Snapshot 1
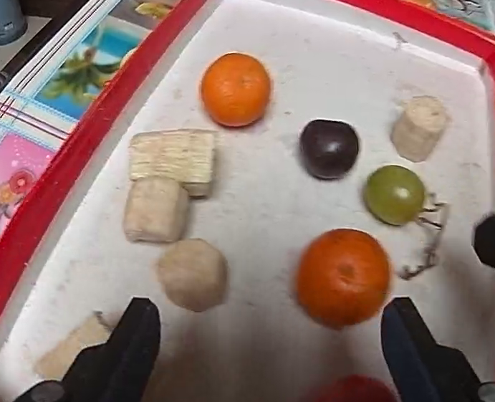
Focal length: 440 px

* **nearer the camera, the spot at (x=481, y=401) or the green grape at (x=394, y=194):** the spot at (x=481, y=401)
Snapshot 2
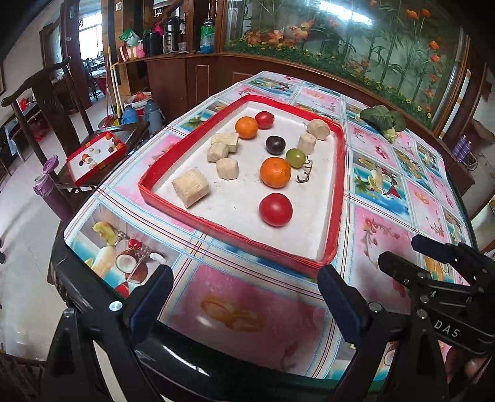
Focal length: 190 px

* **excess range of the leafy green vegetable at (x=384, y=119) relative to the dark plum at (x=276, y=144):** 12 centimeters
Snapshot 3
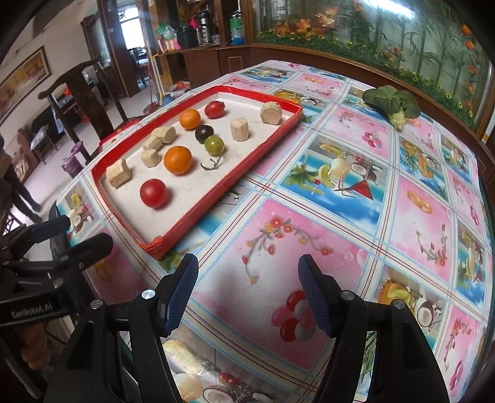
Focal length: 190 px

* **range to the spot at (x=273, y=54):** 101 centimeters
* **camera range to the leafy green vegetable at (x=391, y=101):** 26 centimeters
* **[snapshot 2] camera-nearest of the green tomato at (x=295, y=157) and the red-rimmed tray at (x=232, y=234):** the red-rimmed tray
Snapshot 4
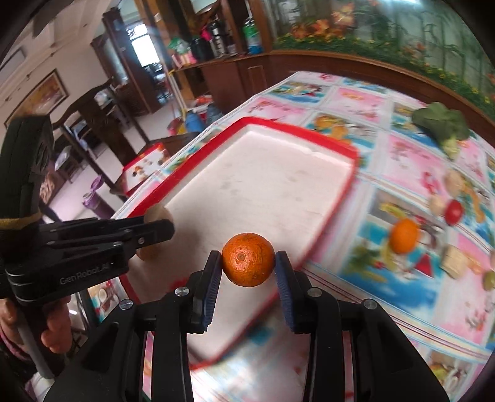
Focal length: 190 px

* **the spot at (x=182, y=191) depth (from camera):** 26 centimeters
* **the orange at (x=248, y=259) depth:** 11 centimeters
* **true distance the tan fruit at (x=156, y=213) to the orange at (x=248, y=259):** 10 centimeters
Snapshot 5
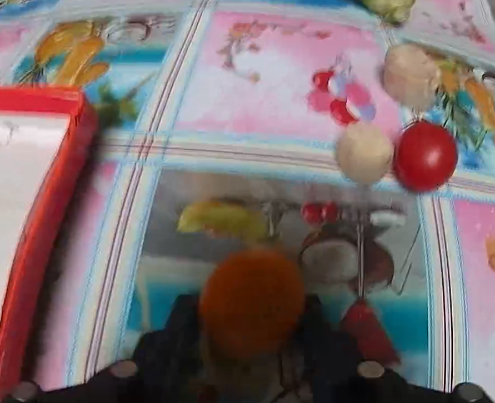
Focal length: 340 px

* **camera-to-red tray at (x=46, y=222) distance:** 11 centimeters
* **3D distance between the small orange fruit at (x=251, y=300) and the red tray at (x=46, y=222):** 8 centimeters
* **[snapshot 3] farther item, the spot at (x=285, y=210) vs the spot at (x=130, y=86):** the spot at (x=130, y=86)
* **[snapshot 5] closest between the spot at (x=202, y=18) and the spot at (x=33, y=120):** the spot at (x=33, y=120)
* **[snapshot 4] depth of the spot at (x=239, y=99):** 134 centimeters
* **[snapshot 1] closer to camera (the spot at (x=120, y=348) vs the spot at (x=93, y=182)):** the spot at (x=120, y=348)
